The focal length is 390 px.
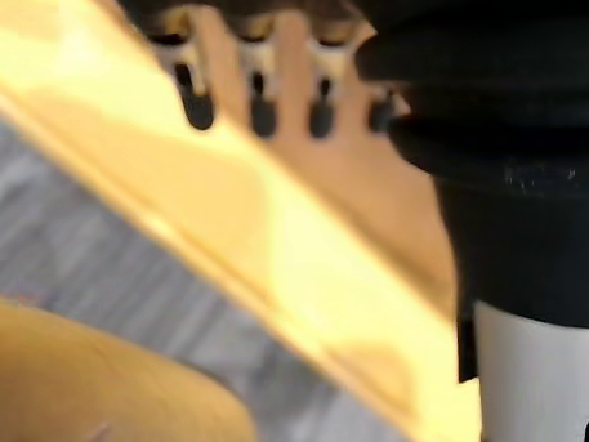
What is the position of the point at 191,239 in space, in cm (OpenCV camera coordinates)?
(-10.3, 1.8, 38.5)

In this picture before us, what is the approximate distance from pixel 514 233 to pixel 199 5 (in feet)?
0.29

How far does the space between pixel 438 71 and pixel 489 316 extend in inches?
1.67

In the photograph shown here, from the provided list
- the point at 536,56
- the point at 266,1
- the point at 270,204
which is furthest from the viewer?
the point at 270,204

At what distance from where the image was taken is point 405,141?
0.230 feet

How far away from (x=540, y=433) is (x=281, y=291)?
358 mm

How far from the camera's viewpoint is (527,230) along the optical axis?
0.06m

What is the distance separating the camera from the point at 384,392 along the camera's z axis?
45.3 centimetres

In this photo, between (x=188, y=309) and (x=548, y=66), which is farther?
(x=188, y=309)

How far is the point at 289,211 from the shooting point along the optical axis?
444mm

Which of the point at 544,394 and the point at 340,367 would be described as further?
the point at 340,367

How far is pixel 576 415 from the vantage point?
0.210ft

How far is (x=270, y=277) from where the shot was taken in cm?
41.7

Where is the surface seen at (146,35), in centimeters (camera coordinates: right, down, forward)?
(-4.4, -5.5, 11.3)

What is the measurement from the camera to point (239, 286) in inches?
15.73

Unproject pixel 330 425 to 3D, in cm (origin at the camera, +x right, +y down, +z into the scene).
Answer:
(5.3, 30.9, 60.1)

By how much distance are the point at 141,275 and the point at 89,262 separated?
6.5 centimetres

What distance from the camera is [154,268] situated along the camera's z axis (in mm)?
518

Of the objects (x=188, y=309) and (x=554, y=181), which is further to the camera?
(x=188, y=309)

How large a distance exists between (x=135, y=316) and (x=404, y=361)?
1.104ft

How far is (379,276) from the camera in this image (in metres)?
0.48

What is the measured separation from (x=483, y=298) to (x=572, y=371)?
0.02 metres

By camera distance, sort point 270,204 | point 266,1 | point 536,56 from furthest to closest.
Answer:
1. point 270,204
2. point 266,1
3. point 536,56
